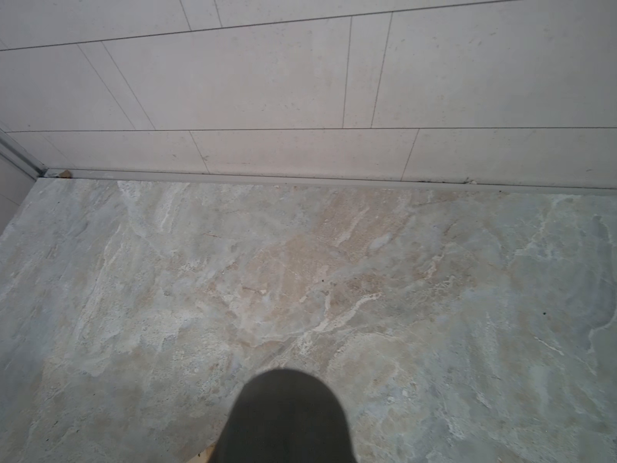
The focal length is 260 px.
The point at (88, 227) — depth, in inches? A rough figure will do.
16 in
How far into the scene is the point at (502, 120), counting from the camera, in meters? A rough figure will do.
0.35 m
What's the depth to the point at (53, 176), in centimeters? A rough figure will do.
49 cm
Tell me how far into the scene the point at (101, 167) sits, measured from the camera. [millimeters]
488 mm
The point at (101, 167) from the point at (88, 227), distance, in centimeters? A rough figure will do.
15 cm
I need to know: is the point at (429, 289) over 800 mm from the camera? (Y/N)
N
